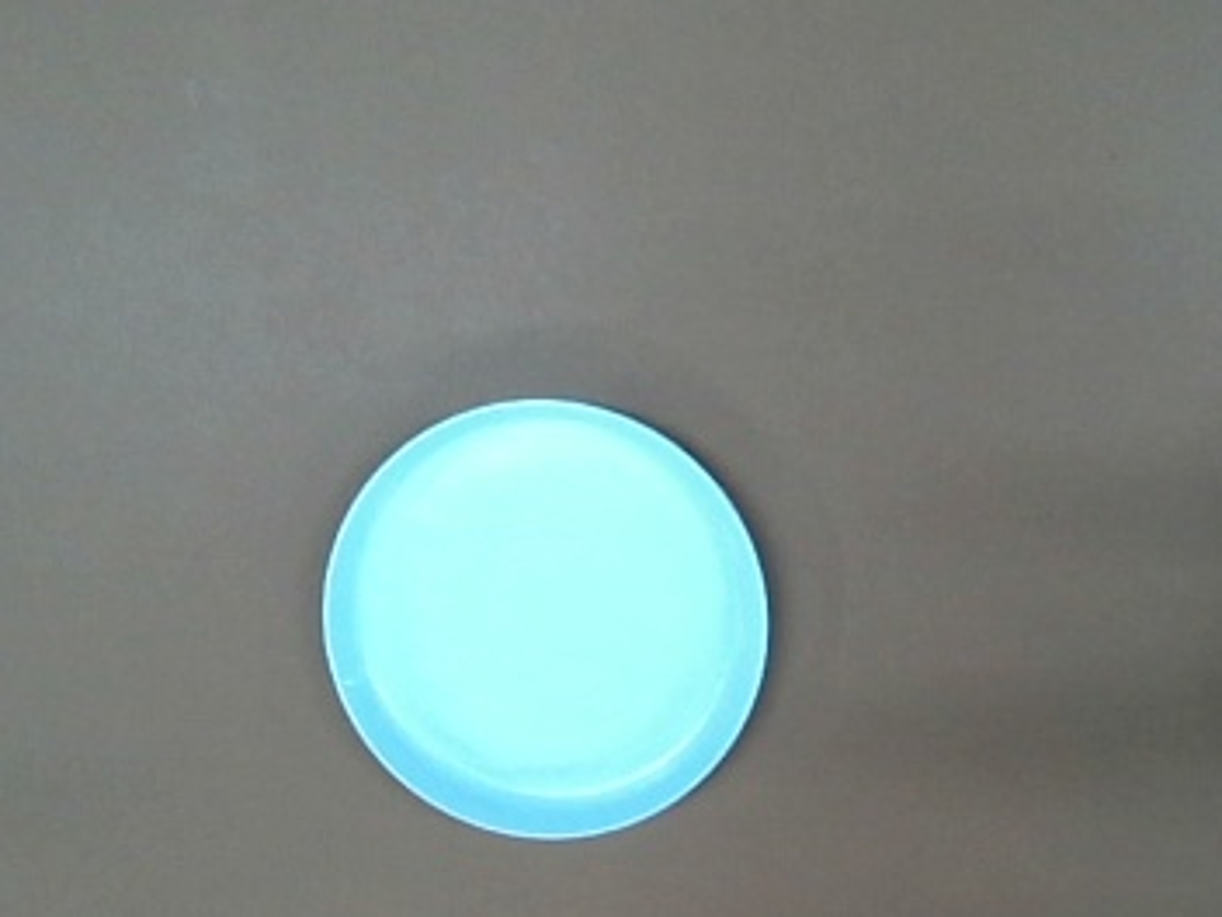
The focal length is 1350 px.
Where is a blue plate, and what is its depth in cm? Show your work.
Position in the image: (546, 581)
Edge pixels: (324, 620), (765, 620)
Size in pixels = 765 − 324 = 441 px
Real size ≈ 18.6 cm
Depth = focal length × real size / size in pixels = 1350 × 18.6 / 441 = 56.9 cm
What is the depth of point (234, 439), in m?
0.569
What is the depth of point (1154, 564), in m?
0.568
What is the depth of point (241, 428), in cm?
56.7
